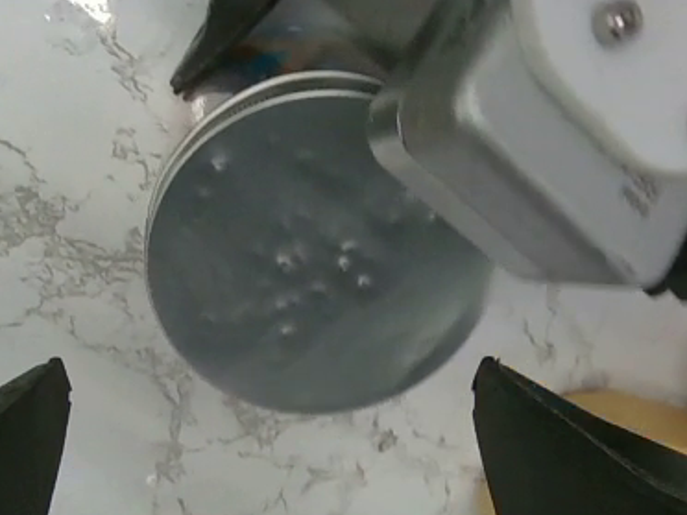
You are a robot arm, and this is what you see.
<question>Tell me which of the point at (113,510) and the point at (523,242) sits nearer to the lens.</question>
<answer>the point at (523,242)</answer>
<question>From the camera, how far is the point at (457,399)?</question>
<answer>320 millimetres</answer>
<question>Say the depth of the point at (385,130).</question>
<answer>102 millimetres</answer>
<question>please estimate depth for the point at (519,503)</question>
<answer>126 millimetres</answer>
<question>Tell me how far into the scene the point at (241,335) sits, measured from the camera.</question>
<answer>174 millimetres</answer>
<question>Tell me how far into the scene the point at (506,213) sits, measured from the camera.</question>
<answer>99 millimetres</answer>
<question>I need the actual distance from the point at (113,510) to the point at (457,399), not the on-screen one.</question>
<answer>164 millimetres</answer>
